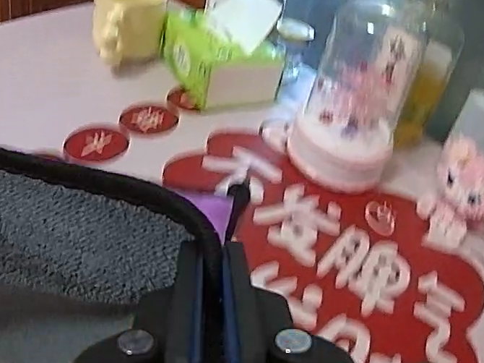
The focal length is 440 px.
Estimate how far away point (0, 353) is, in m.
0.14
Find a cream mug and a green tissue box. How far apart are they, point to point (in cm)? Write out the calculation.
Cream mug: at (129, 4), depth ~ 48.0 cm
Green tissue box: at (209, 66), depth ~ 45.0 cm
Offset across the image ~ 12.0 cm
Depth offset = 48.0 - 45.0 = 3.0 cm
Distance = sqrt(offset across the image**2 + depth offset**2) = sqrt(12.0**2 + 3.0**2) = 12.4 cm
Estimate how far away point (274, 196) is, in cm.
39.4
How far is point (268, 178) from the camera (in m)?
0.41
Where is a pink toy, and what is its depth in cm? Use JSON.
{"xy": [474, 197], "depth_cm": 35.8}
